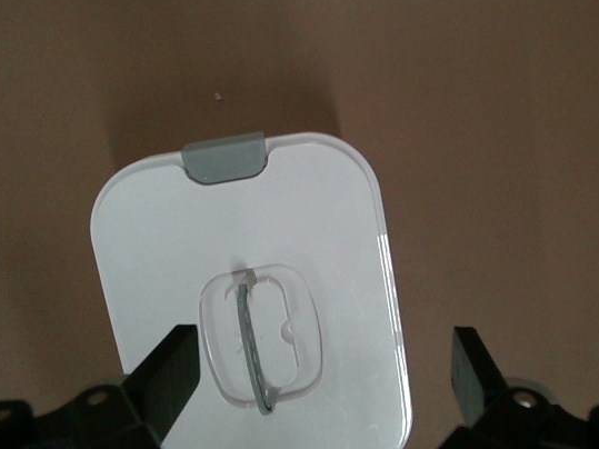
How far do the arm's fingertips sit from the handle at pixel (x=251, y=349)? Around 8.7 inches, I'd say.
